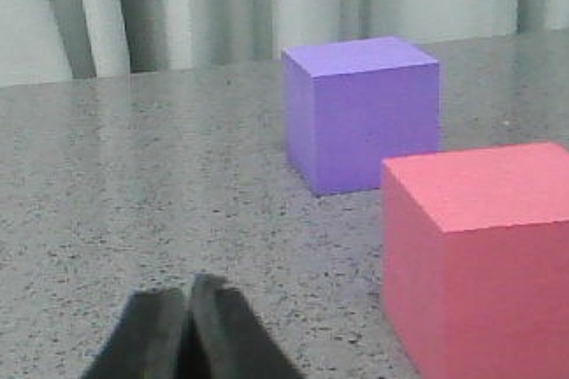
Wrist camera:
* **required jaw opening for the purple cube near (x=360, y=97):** 3 inches
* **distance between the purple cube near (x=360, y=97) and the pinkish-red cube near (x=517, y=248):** 7 inches
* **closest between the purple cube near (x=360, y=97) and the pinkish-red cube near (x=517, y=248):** The pinkish-red cube
